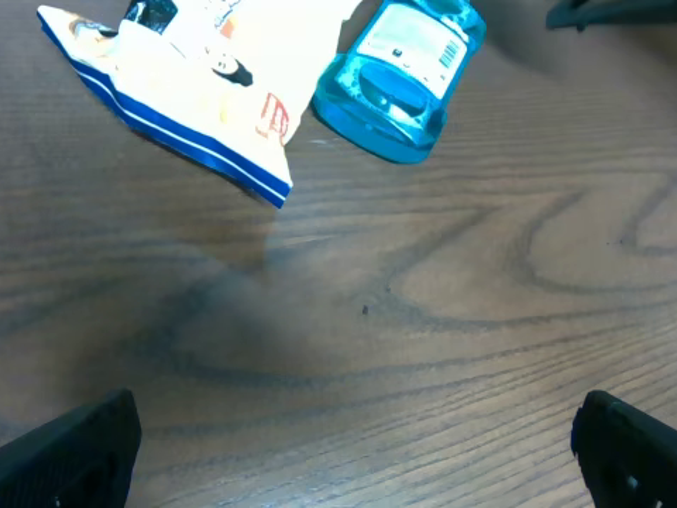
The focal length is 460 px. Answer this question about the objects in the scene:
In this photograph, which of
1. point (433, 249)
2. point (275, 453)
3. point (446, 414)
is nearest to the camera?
point (275, 453)

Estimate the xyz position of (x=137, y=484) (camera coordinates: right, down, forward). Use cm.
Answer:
(-8.0, 9.2, 18.4)

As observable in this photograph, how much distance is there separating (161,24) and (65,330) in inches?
5.54

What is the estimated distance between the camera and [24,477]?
6.9 centimetres

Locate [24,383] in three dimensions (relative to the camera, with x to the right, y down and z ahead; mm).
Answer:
(-126, 52, 187)

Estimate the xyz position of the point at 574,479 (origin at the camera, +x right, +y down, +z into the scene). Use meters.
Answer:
(0.123, 0.118, 0.232)

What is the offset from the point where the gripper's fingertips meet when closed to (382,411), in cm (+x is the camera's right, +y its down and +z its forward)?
(1.9, 4.2, 12.5)

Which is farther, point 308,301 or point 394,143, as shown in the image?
point 394,143

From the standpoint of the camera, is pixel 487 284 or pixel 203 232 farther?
pixel 487 284

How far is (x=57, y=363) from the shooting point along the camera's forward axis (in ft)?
0.633

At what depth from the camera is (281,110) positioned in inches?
8.44

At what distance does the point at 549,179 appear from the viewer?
31.0cm

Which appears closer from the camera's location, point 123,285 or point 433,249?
point 123,285

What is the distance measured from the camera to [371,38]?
0.267m

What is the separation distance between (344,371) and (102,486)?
0.143 meters

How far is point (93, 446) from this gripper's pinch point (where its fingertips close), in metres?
0.049

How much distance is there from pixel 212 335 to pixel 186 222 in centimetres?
5.8

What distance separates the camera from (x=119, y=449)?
0.312 feet

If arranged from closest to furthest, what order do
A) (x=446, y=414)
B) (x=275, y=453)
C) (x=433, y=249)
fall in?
(x=275, y=453)
(x=446, y=414)
(x=433, y=249)

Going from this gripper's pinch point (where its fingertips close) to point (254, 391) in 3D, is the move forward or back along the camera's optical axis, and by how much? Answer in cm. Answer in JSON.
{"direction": "forward", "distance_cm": 11.4}

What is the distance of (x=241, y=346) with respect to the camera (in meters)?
0.215

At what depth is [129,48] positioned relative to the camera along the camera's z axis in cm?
19.8

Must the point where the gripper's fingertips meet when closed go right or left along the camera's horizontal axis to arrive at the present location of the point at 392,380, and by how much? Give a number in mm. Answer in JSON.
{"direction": "right", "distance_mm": 25}

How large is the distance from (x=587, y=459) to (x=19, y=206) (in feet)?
0.786

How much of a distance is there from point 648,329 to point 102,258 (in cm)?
31.8

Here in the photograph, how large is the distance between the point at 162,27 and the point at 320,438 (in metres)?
0.198

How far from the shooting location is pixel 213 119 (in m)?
0.209
